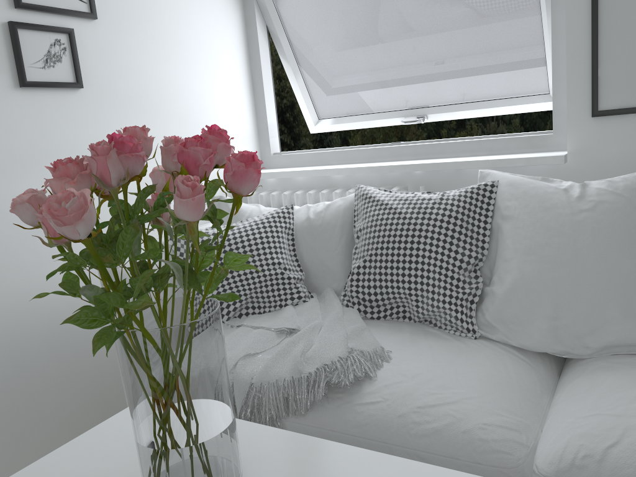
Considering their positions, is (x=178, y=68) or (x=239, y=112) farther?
(x=239, y=112)

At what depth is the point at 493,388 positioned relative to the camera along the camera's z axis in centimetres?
132

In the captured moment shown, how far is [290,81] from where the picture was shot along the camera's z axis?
112 inches

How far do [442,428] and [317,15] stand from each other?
2.00 metres

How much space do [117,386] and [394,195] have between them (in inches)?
48.3

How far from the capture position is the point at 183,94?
7.54 feet

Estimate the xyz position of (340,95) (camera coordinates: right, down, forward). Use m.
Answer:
(0.12, -0.73, 2.82)

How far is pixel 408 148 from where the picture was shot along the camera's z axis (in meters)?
2.36

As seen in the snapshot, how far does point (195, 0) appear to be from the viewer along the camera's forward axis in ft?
7.71

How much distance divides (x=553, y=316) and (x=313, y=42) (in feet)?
5.90

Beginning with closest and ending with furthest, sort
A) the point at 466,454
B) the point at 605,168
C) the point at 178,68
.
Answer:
the point at 466,454, the point at 605,168, the point at 178,68

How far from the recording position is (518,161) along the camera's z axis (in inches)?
76.5

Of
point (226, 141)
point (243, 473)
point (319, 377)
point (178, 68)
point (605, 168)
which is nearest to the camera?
point (226, 141)

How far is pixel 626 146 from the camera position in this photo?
1825mm

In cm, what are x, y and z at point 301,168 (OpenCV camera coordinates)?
(-8, -33, 257)

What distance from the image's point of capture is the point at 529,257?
1538 mm

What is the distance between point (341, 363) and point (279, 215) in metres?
0.69

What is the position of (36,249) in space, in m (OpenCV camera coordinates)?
(-0.90, 0.03, 1.76)

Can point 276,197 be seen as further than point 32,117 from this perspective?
Yes

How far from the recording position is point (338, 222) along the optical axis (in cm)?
199

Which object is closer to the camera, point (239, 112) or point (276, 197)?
point (276, 197)

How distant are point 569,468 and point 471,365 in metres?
0.37

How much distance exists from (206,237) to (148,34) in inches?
34.5
